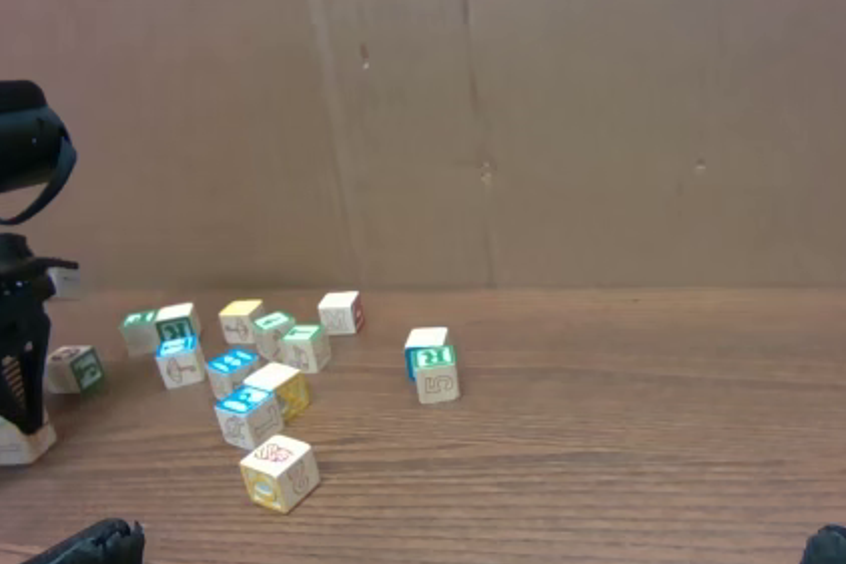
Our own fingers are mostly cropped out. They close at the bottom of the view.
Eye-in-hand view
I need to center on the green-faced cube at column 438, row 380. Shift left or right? Left
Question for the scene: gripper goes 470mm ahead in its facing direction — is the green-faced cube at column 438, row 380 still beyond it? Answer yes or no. No
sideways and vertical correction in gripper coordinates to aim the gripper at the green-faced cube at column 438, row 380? Left by 41mm; down by 166mm
